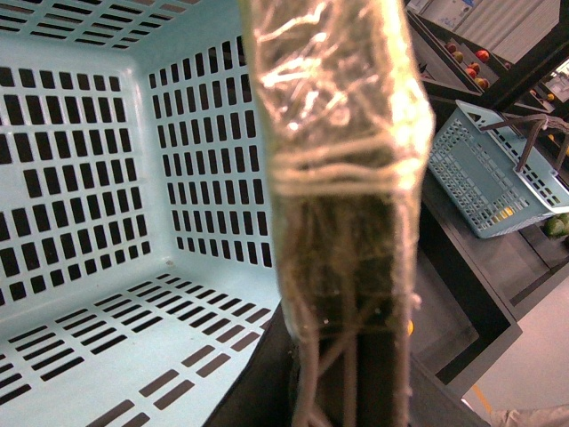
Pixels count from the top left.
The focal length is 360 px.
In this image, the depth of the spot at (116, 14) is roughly 243 mm.
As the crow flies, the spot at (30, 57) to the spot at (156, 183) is 129 mm.
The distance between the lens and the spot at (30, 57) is 257 mm.
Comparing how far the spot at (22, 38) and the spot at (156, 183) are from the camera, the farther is the spot at (156, 183).
